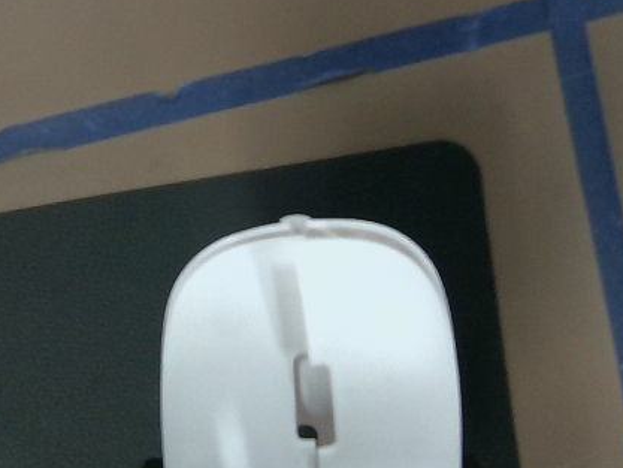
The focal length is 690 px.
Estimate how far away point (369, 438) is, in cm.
13.6
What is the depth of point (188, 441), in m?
0.136
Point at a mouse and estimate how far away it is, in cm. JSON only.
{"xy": [310, 399], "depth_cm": 13.6}
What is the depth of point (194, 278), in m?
0.135
